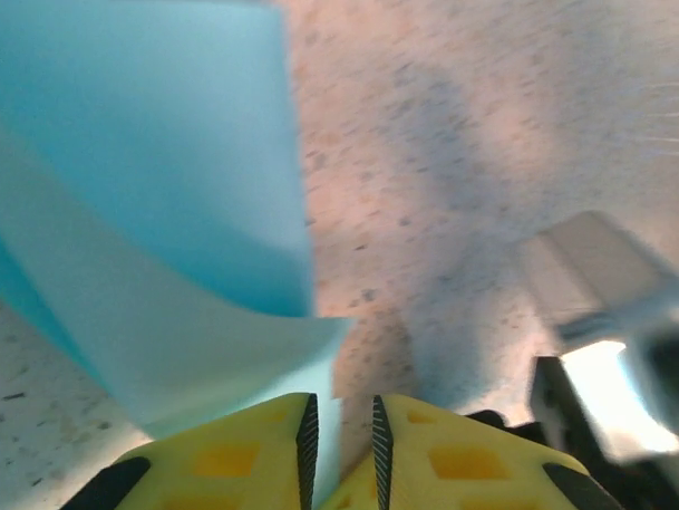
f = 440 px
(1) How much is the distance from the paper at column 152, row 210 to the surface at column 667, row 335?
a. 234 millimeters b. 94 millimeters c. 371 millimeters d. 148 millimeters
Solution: b
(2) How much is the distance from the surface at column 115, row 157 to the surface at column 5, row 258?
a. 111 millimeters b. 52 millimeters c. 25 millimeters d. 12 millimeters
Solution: c
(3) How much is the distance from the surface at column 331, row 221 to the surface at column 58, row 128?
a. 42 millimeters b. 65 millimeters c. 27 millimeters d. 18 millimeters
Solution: b
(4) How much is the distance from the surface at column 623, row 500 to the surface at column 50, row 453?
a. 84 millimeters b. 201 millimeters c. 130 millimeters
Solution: c
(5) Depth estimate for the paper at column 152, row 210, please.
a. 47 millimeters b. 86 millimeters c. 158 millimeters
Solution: b
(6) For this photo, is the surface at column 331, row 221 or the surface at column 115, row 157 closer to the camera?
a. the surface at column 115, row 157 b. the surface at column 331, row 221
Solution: a
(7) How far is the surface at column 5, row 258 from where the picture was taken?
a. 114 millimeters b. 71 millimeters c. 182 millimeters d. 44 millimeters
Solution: b
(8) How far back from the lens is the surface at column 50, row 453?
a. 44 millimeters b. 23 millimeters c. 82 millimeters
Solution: c
